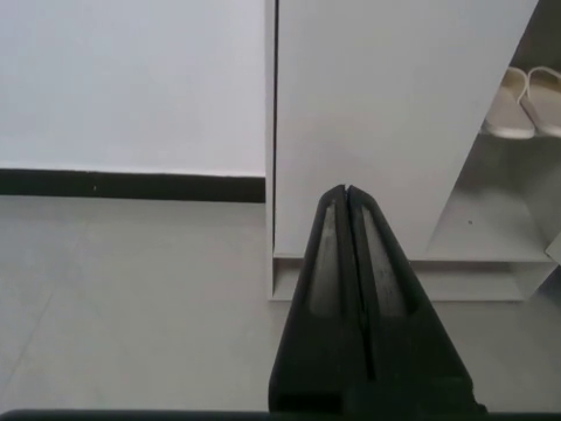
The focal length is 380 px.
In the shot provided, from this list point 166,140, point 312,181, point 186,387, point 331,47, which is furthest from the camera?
point 166,140

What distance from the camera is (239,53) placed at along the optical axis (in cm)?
53.6

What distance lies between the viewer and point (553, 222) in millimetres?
496

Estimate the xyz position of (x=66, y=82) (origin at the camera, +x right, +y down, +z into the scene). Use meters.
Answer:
(-0.307, -0.184, 0.572)

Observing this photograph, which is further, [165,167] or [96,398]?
[165,167]

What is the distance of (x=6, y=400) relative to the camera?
48.0 cm

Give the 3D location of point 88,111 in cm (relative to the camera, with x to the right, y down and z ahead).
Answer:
(-29.0, -15.0, 60.0)

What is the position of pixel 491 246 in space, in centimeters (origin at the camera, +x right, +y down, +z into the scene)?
(29.7, 5.0, 50.6)

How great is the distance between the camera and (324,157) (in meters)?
0.379

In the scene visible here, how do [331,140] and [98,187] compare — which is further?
[98,187]

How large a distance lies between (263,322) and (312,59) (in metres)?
0.377

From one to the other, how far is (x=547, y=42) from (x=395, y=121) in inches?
13.29

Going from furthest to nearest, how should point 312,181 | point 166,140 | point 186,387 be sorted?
1. point 166,140
2. point 186,387
3. point 312,181

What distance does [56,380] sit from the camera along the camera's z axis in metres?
0.494

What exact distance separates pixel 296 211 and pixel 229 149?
9.95 inches

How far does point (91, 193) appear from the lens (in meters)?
0.687

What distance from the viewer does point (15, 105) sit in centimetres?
59.8

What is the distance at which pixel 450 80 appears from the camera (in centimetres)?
32.5

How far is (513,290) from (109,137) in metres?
0.698

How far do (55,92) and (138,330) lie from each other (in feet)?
1.200

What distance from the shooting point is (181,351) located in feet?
1.706

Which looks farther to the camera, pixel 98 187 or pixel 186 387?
pixel 98 187

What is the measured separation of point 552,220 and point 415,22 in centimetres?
38.2
